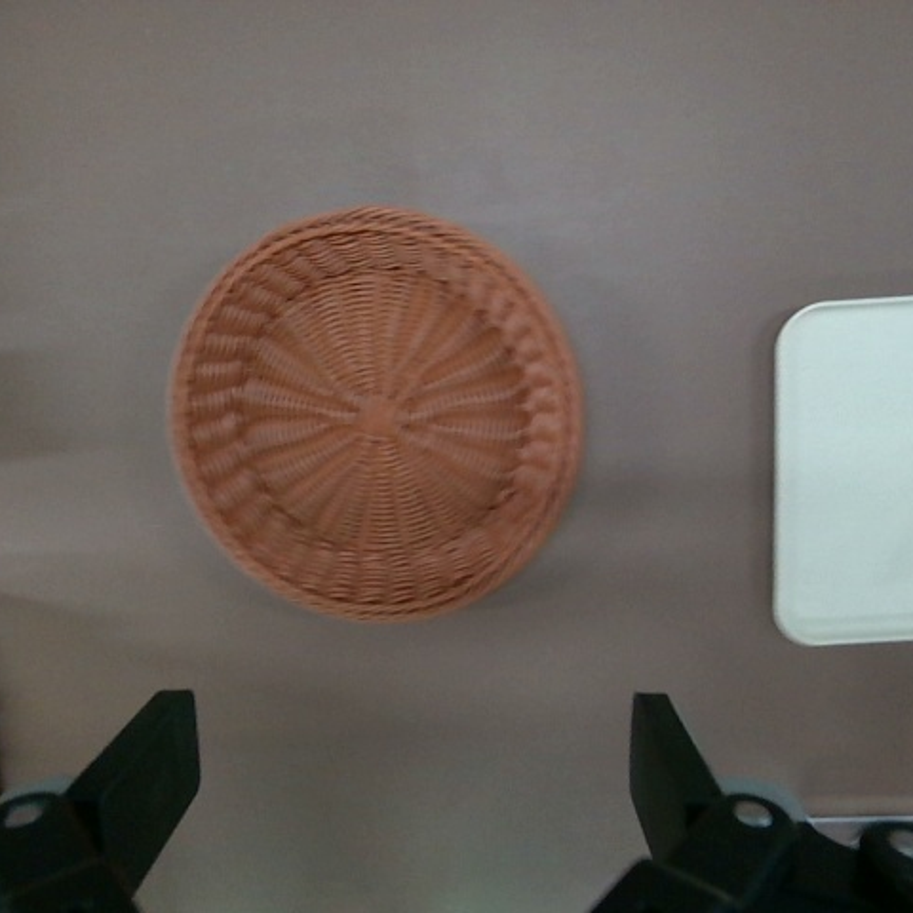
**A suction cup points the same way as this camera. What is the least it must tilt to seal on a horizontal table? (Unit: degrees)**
~11°

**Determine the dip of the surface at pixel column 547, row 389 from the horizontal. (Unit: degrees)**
~57°

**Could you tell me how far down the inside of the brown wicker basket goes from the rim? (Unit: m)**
~0.045 meters

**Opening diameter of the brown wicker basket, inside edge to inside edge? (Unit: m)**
~0.275 meters

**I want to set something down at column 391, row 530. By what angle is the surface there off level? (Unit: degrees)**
~5°

